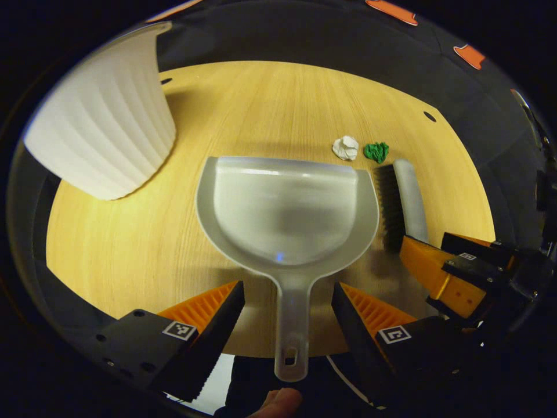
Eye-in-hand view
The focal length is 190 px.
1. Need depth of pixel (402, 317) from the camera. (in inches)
The depth is 3.0 inches.
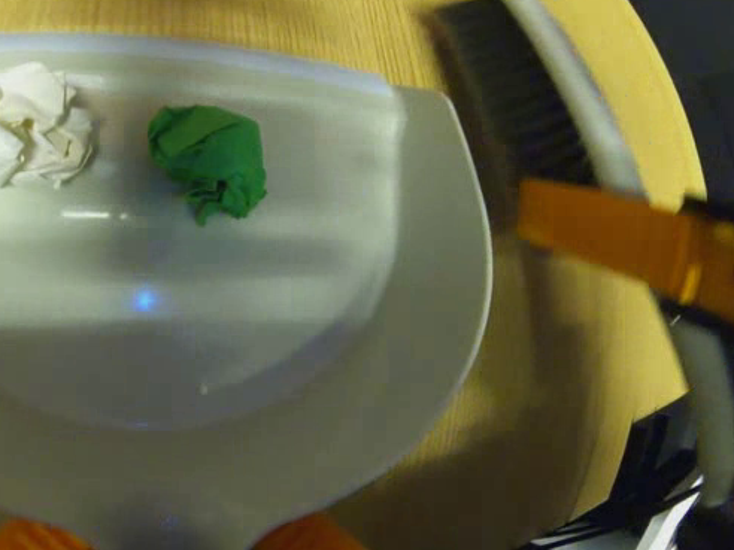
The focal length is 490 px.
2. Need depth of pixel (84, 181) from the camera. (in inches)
The depth is 4.9 inches.
